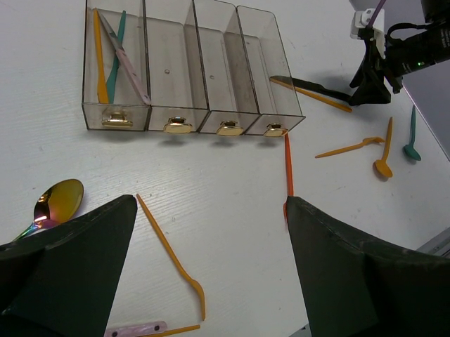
how much distance between gripper fingers and the pink handle seen at <136, 83>
Report lengths in centimetres. Answer: 27
whats the distance gripper tips -> the iridescent spoon seen at <58, 203>
Report lengths in centimetres. Answer: 25
